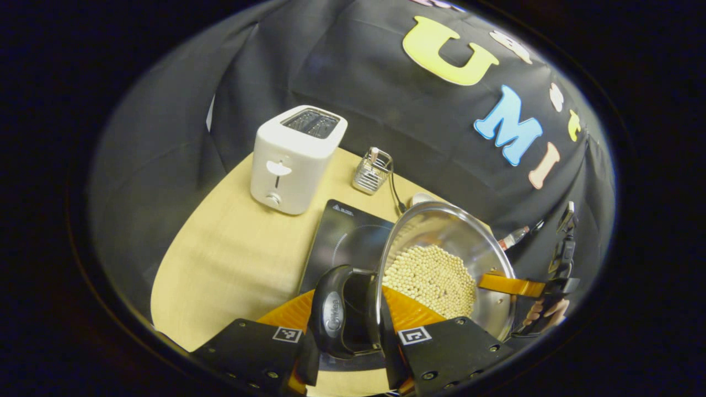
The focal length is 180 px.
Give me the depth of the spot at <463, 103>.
Around 34.8 cm.

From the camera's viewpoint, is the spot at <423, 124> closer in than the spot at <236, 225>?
No.

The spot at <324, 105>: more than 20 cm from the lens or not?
Yes.

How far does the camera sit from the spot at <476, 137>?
The depth is 41.8 cm.

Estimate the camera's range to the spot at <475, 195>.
The depth is 59.0 cm.

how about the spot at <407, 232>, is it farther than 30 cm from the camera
No.

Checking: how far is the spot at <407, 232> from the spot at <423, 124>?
My estimate is 38.9 cm.

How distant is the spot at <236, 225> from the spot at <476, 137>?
About 65.8 cm, straight-line.

